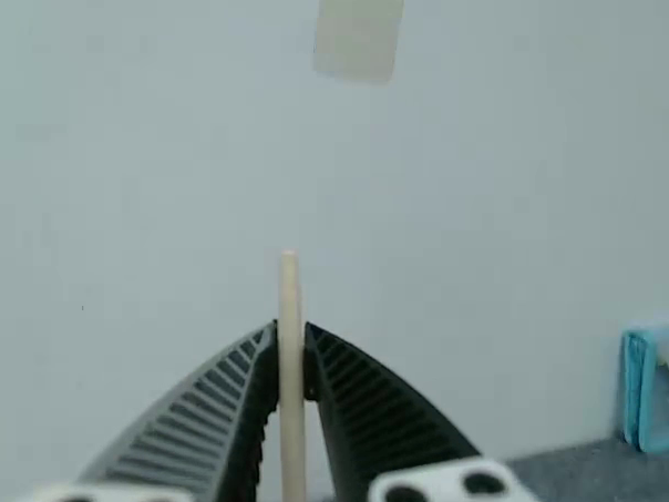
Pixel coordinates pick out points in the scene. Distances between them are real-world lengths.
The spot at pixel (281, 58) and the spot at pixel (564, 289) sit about thirty-six centimetres from each other.
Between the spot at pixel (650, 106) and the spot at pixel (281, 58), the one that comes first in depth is the spot at pixel (281, 58).
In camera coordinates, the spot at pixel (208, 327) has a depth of thirty-nine centimetres.
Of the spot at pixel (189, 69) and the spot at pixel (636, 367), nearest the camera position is the spot at pixel (189, 69).
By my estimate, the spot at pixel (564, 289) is fifty-two centimetres from the camera.
